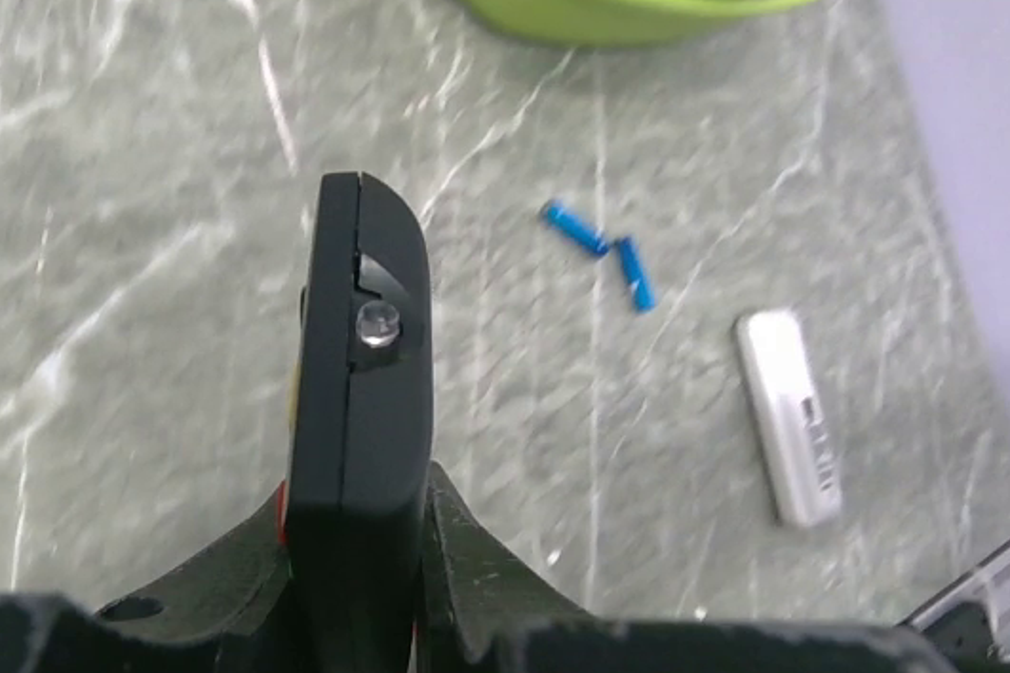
Operator: How far should the jaws open to grab the white remote @ (797, 447)?
Robot: roughly 4.1 cm
Operator: In the real world, how long is the white remote @ (797, 447)?
Robot: It's about 13.0 cm long.
Operator: What depth does the camera see the blue battery @ (556, 215) at?
Robot: 39.0 cm, roughly.
